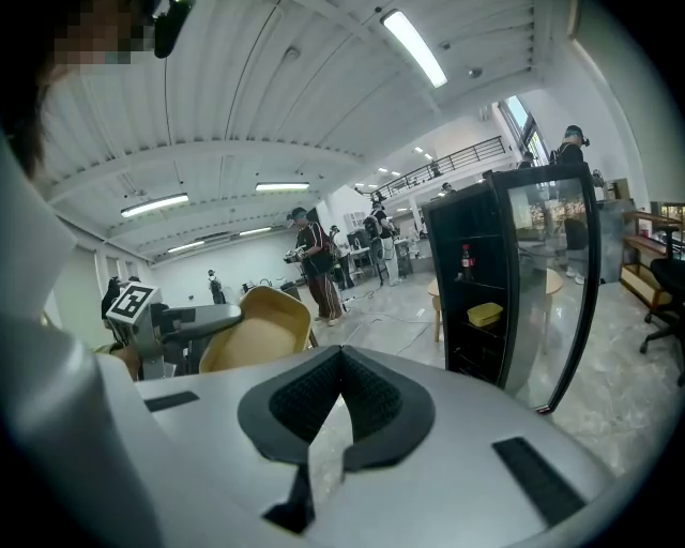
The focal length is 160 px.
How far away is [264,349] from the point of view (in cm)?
21.3

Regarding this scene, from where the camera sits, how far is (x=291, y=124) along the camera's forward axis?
1.775 metres

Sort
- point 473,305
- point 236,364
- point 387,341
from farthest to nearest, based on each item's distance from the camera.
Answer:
point 387,341
point 473,305
point 236,364

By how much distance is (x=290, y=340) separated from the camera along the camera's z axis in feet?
0.789

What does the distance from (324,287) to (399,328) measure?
1.108 m

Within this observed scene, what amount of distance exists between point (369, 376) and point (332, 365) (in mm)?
26

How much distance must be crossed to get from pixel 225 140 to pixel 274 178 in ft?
4.863

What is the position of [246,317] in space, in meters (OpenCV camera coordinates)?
(-0.147, 0.072, 0.222)

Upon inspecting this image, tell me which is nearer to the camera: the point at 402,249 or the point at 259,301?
the point at 259,301

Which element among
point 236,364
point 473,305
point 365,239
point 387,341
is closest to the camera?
point 236,364

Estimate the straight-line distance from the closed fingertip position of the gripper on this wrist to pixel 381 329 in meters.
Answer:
1.779

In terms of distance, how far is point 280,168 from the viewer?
9.112 ft

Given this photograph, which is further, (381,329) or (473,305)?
(381,329)

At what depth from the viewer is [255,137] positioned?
1.791 metres

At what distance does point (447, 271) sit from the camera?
2.153ft

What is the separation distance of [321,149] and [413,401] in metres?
3.447

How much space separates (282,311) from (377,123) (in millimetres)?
3230

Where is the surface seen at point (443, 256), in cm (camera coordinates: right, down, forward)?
(44.5, -6.2, 64.6)

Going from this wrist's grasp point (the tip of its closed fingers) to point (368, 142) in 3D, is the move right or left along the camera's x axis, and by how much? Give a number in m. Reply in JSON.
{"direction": "right", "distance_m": 0.523}

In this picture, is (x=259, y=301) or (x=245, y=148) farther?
(x=245, y=148)

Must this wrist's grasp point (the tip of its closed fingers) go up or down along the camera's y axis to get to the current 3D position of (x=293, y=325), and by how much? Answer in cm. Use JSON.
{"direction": "down", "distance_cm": 4.1}

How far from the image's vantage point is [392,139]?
8.727ft

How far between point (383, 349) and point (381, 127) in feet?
11.052

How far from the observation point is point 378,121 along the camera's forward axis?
2.088 m

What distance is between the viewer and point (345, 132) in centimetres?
225.4

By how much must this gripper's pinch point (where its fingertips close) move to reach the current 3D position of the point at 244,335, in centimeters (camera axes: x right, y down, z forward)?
(-13.6, 4.2, 10.0)

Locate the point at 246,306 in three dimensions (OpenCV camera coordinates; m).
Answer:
(-0.148, 0.056, 0.225)
